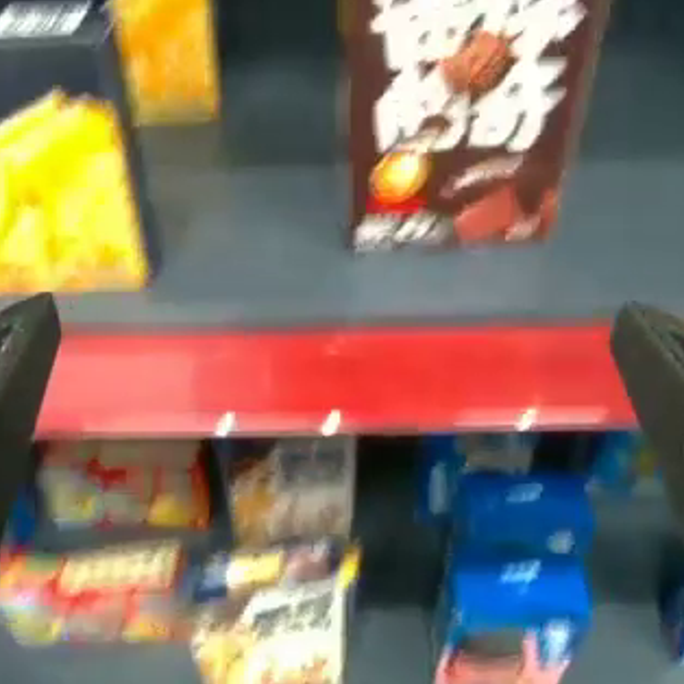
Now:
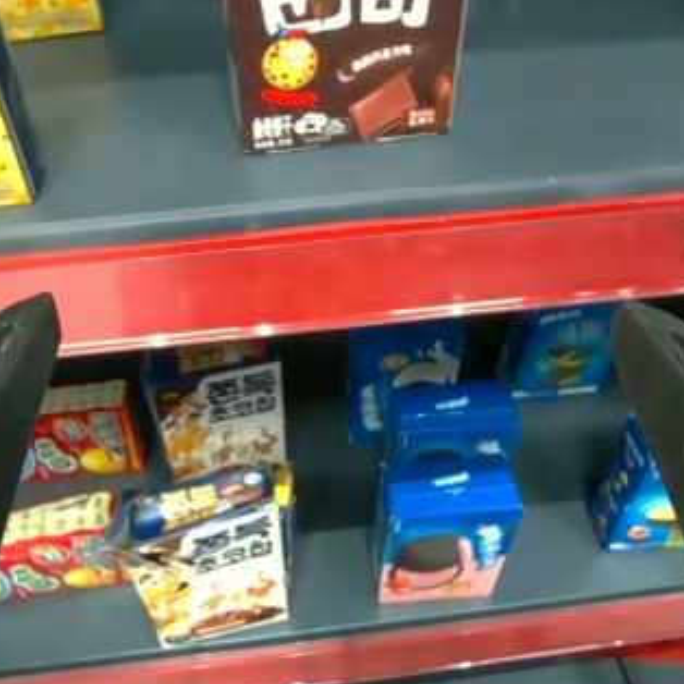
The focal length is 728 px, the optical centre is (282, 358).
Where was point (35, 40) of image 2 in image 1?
[152, 126]
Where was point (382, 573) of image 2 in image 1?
[440, 662]
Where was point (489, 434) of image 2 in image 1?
[560, 531]
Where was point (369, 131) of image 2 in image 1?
[467, 242]
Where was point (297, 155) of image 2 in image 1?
[397, 258]
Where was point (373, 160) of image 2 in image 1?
[470, 268]
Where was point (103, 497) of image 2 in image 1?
[170, 556]
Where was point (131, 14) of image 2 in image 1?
[245, 99]
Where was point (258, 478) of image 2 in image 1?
[325, 552]
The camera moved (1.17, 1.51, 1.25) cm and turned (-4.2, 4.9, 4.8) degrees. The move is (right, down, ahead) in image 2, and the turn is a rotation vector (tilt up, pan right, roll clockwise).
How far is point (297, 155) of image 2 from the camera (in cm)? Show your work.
Match in image 1: (397, 258)
Lens distortion: small
Corrected for the turn = (397, 258) rotated by (4.2, -4.9, -4.8) degrees = (324, 197)
Disparity in y = 197 - 155 = 42 px
Pixels from centre = 197 - 358 = -161 px
Depth = (focal length · move down - pixels from centre · move ahead) / disparity = (728 · 1.51 - (-161) · 1.25) / 42 = (1099.28 - (-201.25)) / 42 = 1300.53 / 42 = 31.0 cm
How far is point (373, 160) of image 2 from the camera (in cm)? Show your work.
Match in image 1: (470, 268)
Lens distortion: small
Corrected for the turn = (470, 268) rotated by (4.2, -4.9, -4.8) degrees = (397, 203)
Disparity in y = 203 - 160 = 43 px
Pixels from centre = 203 - 358 = -155 px
Depth = (focal length · move down - pixels from centre · move ahead) / disparity = (728 · 1.51 - (-155) · 1.25) / 43 = (1099.28 - (-193.75)) / 43 = 1293.03 / 43 = 30.1 cm
